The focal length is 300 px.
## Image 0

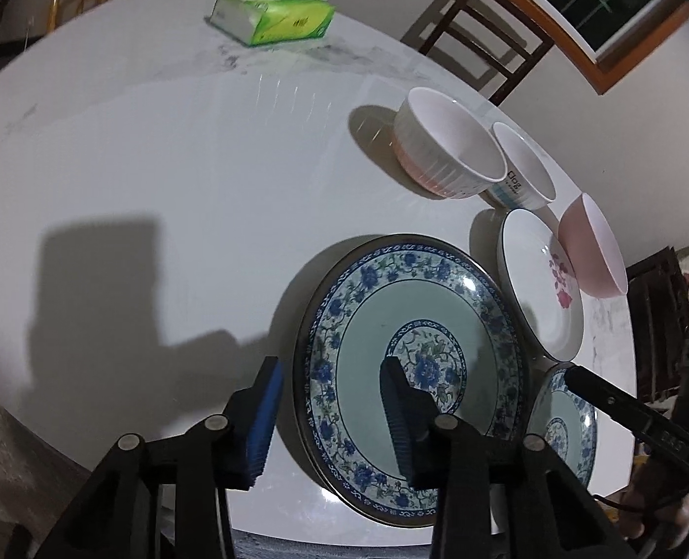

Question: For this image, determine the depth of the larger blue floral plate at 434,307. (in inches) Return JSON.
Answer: {"estimate_in": 8.4}

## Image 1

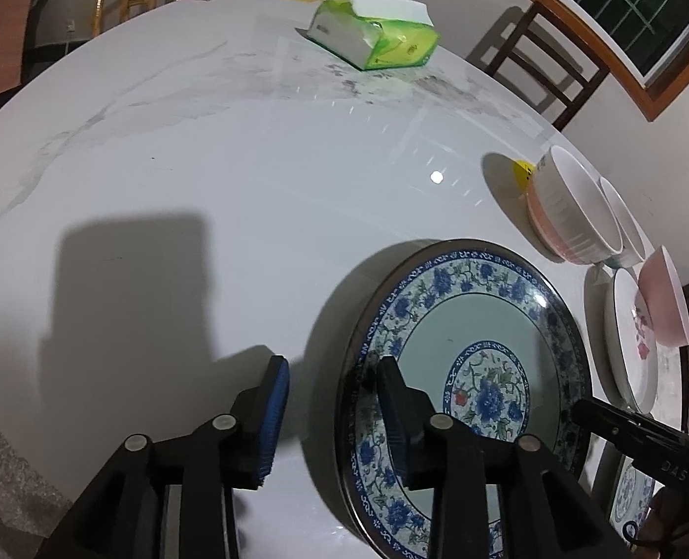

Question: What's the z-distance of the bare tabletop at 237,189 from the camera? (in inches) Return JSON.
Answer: {"estimate_in": 6.3}

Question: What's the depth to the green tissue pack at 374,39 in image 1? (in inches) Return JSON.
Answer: {"estimate_in": 9.1}

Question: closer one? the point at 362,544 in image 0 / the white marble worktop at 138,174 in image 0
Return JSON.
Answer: {"estimate": "point at 362,544 in image 0"}

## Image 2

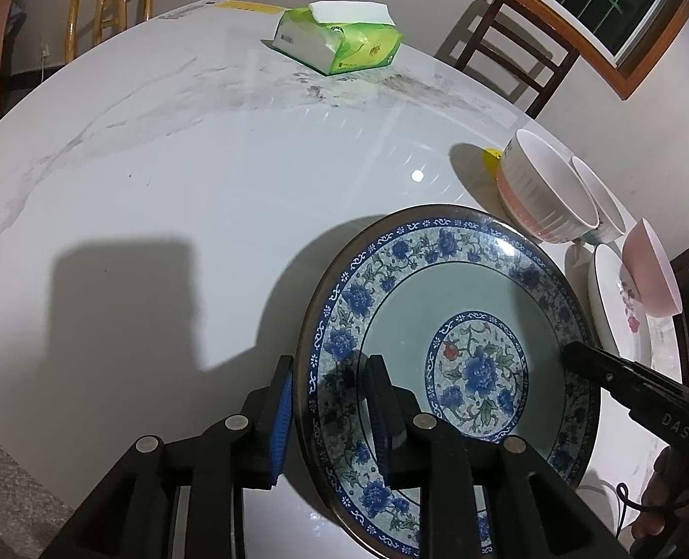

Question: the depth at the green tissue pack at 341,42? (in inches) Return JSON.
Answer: {"estimate_in": 9.5}

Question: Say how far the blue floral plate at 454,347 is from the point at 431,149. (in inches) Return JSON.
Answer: {"estimate_in": 7.6}

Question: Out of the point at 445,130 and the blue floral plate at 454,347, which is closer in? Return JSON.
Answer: {"estimate": "blue floral plate at 454,347"}

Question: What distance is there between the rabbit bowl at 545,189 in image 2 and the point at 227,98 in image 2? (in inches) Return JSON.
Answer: {"estimate_in": 10.6}

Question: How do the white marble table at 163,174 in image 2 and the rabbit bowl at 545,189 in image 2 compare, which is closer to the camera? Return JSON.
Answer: {"estimate": "white marble table"}

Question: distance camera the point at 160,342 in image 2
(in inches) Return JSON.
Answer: {"estimate_in": 4.8}

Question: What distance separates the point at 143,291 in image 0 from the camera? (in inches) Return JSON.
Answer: {"estimate_in": 5.6}

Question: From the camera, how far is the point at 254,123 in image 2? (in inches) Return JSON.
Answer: {"estimate_in": 8.1}

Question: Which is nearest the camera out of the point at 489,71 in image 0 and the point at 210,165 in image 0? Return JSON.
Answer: {"estimate": "point at 210,165 in image 0"}

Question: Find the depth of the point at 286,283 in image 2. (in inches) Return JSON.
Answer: {"estimate_in": 6.1}

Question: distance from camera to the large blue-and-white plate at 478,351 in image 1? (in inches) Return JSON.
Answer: {"estimate_in": 6.2}

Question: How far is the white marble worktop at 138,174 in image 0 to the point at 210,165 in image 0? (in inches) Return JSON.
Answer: {"estimate_in": 2.1}

